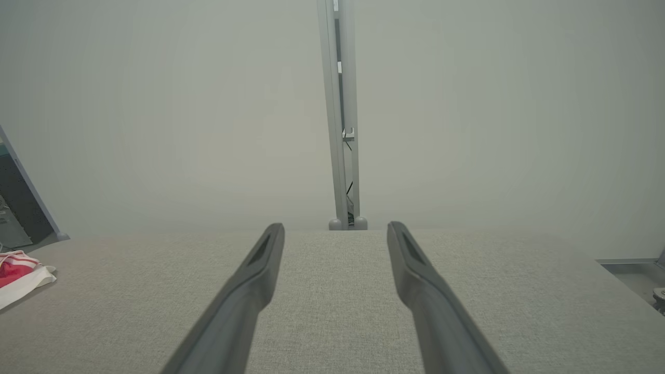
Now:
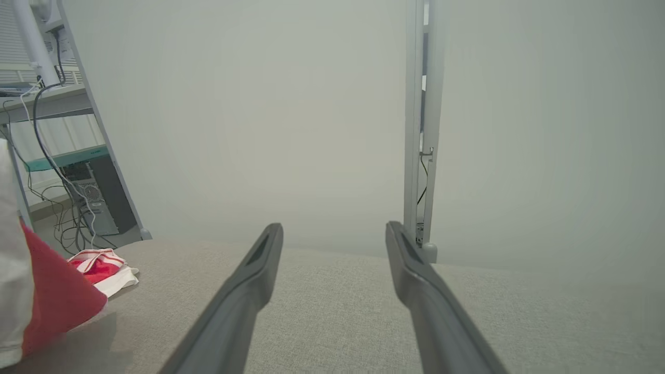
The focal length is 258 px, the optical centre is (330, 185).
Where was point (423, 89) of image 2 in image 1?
[339, 74]
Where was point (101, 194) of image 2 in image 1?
[4, 200]
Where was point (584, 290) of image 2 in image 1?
[465, 236]
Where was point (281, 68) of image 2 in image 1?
[201, 53]
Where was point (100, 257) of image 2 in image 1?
[7, 260]
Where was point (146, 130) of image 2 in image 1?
[51, 123]
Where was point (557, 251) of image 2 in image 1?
[460, 212]
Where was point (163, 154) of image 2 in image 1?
[75, 148]
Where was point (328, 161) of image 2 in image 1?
[257, 146]
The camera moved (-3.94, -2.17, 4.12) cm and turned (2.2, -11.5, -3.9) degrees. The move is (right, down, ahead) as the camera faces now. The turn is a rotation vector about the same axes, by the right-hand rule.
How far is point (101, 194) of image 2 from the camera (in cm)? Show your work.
In image 1: (4, 200)
Lens distortion: too large to triangulate
Depth by eye ~ 136.2 cm
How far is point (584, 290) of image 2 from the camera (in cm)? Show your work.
In image 1: (465, 236)
Lens distortion: too large to triangulate
Depth by eye ~ 32.4 cm
